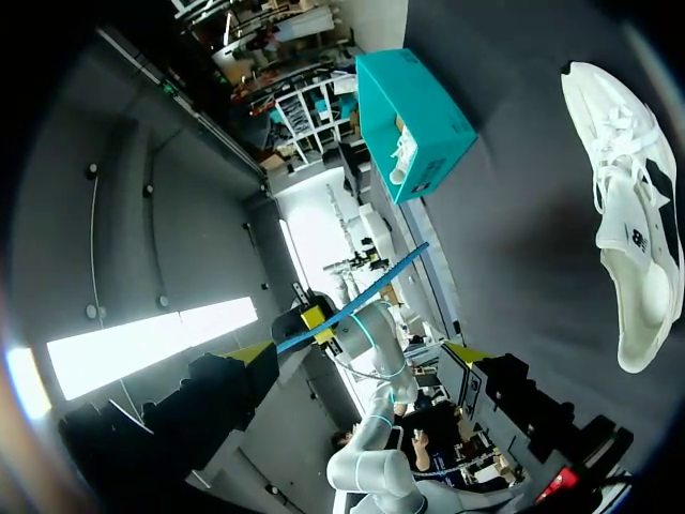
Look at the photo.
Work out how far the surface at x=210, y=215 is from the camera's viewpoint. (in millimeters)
Approximately 3376 millimeters.
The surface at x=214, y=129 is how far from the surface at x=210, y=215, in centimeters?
About 157.2 centimeters apart.
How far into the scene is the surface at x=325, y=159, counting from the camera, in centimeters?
The depth is 435.2 centimeters.
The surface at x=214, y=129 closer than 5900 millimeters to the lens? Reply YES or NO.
YES
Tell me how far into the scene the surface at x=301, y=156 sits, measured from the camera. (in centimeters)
I'd say 454.3 centimeters.
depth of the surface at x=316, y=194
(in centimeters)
Somewhere near 491.9 centimeters.
